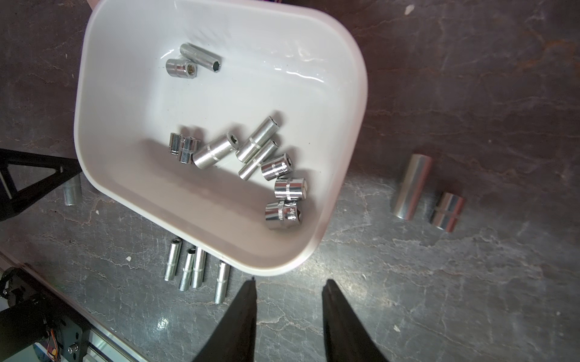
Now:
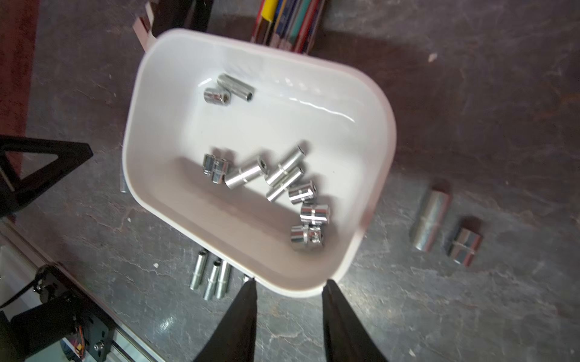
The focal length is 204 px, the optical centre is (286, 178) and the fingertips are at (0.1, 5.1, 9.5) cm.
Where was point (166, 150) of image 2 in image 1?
[129, 133]
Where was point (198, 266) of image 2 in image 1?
[172, 255]
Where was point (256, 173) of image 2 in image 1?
[227, 149]
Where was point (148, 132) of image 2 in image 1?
[105, 112]
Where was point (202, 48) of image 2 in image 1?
[159, 9]
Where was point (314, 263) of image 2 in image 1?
[290, 241]
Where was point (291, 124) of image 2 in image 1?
[263, 94]
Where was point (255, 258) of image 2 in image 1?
[231, 242]
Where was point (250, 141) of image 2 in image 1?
[222, 117]
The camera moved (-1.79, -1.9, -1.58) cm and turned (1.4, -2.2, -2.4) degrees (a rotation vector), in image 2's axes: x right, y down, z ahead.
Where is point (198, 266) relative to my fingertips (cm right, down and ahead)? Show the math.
In image 1: (172, 255)
Lens distortion: small
Corrected for the turn = (172, 255) rotated by (-1.4, 2.2, 2.4) degrees = (178, 254)
Shift in x = 178 - 198 = -20 px
Pixels from centre = 178 - 286 = -108 px
Depth = (focal length * move right - pixels from centre * move ahead) / shift = (204 * (-1.79) - (-108) * (-1.58)) / (-20) = (-365.16 - 170.64) / (-20) = -535.8 / (-20) = 26.8 cm
Right of the camera: about -11.5 cm
Down from the camera: about 10.8 cm
From the fingertips = (right, down, depth) - fingertips = (-11.5, 10.8, 26.8) - (0.1, 5.1, 9.5) = (-11.6, 5.7, 17.3) cm
Between the fingers? no
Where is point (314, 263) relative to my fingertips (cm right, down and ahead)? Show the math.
In image 1: (290, 241)
Lens distortion: small
Corrected for the turn = (290, 241) rotated by (-1.4, 2.2, 2.4) degrees = (295, 247)
Shift in x = 295 - 314 = -19 px
Pixels from centre = 295 - 286 = 9 px
Depth = (focal length * move right - pixels from centre * move ahead) / shift = (204 * (-1.79) - 9 * (-1.58)) / (-19) = (-365.16 - (-14.22)) / (-19) = -350.94 / (-19) = 18.5 cm
Right of the camera: about 2.5 cm
Down from the camera: about 7.2 cm
From the fingertips = (right, down, depth) - fingertips = (2.5, 7.2, 18.5) - (0.1, 5.1, 9.5) = (2.4, 2.1, 9.0) cm
Between the fingers? no
